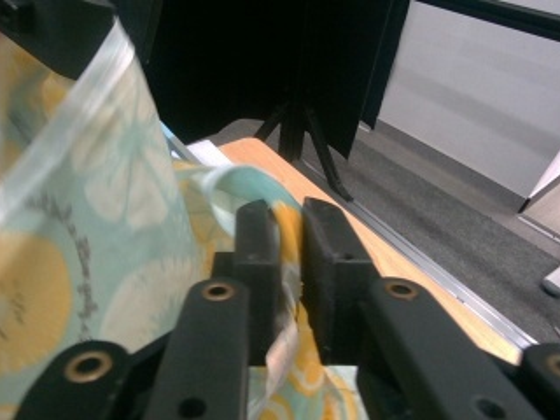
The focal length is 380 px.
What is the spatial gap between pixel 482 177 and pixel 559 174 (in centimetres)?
32.3

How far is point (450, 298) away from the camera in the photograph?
0.490 metres

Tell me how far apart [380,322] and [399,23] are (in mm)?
1807

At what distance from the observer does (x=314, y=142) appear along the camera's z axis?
1581mm

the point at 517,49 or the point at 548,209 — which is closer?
the point at 517,49

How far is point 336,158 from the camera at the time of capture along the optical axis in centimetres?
180.0

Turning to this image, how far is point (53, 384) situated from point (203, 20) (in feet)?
4.167

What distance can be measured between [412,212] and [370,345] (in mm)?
1570

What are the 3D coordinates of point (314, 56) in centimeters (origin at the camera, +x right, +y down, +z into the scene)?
(12.8, -58.8, 147.0)

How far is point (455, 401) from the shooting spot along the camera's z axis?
0.160 feet

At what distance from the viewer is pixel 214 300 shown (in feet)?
0.217

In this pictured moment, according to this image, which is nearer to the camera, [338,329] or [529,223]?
[338,329]

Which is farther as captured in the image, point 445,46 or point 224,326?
point 445,46

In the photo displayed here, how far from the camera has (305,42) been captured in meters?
1.464

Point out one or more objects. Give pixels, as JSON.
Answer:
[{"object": "cloth", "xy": [56, 289]}]

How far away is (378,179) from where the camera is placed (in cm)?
170.2

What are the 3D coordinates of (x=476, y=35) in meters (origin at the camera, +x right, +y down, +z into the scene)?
(0.728, -0.648, 1.463)

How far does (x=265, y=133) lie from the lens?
5.236 ft
